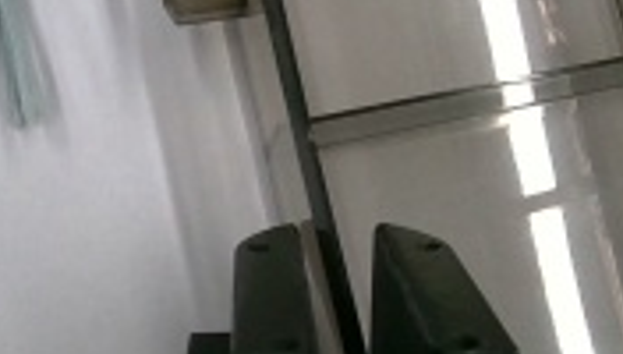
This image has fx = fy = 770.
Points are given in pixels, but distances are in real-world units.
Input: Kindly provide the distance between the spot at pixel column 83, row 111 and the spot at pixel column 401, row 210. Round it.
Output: 5 centimeters
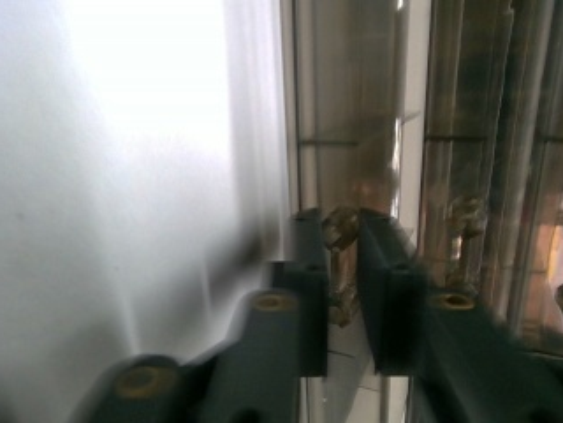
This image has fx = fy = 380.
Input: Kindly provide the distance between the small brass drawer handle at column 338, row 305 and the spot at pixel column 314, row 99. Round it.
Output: 5 centimeters
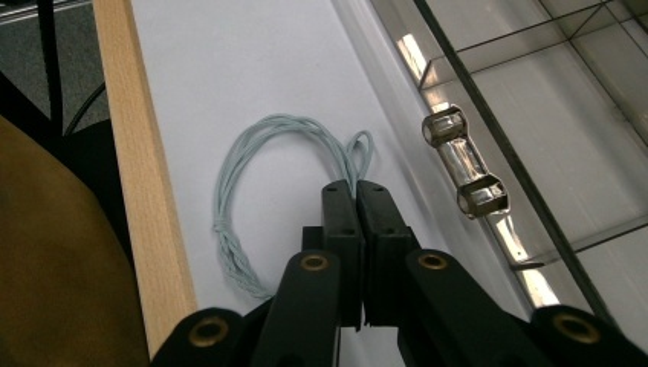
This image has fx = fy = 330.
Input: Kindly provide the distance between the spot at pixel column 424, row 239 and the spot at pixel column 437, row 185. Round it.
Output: 2 centimeters
